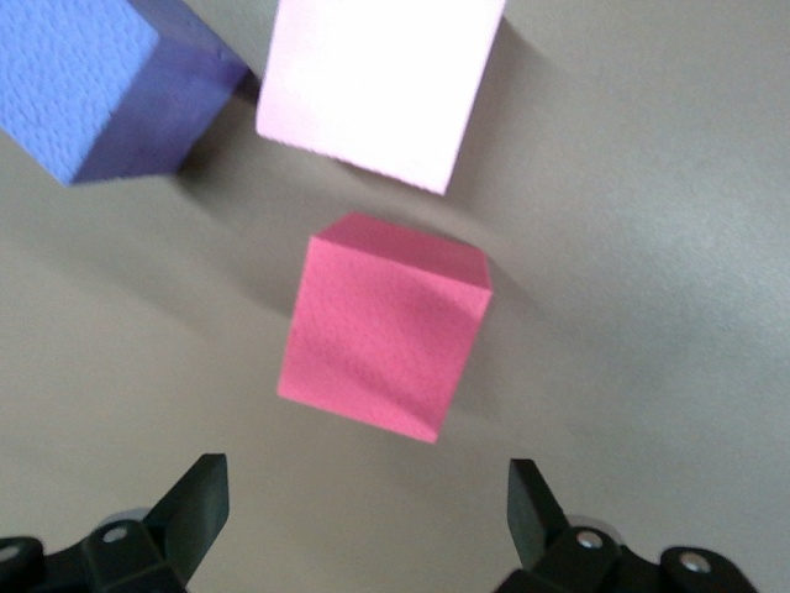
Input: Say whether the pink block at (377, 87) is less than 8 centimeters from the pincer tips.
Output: no
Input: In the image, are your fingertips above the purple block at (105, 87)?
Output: no
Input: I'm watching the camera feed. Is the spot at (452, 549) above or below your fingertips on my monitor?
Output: below
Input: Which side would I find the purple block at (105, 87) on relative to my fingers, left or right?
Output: left
